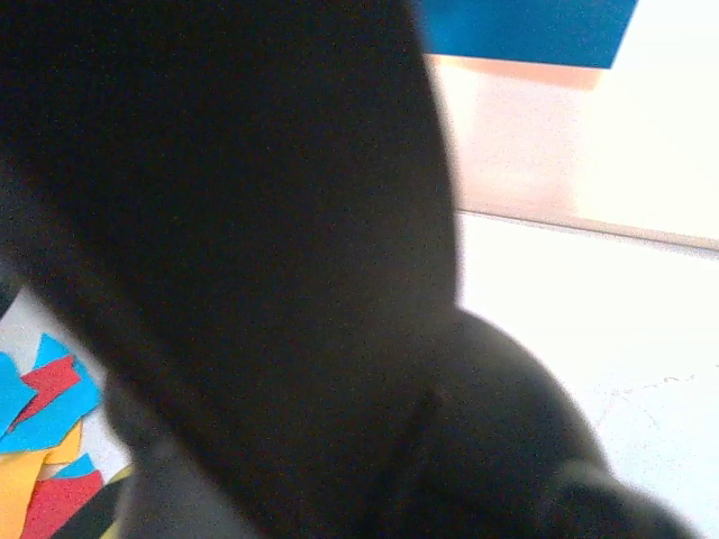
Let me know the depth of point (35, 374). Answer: 31.0cm
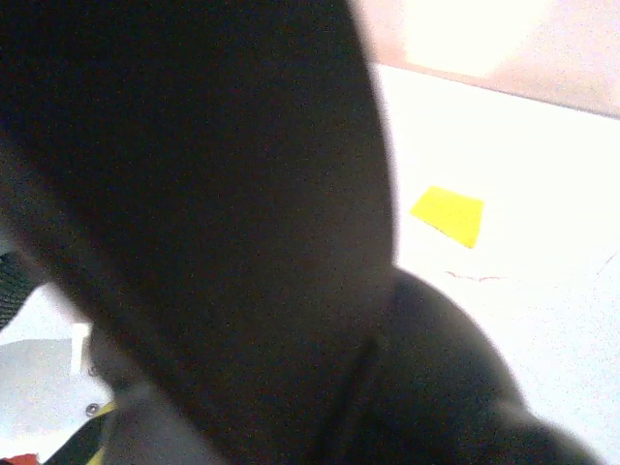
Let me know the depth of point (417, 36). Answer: 42.3cm
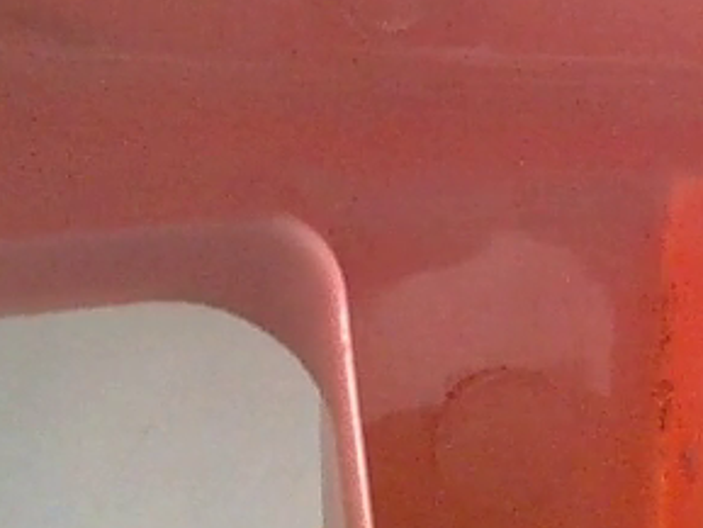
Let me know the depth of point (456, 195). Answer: 6.0cm
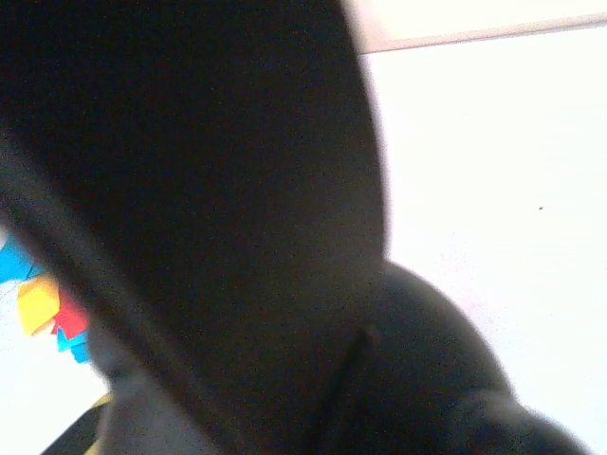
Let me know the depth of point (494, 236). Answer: 28.8cm
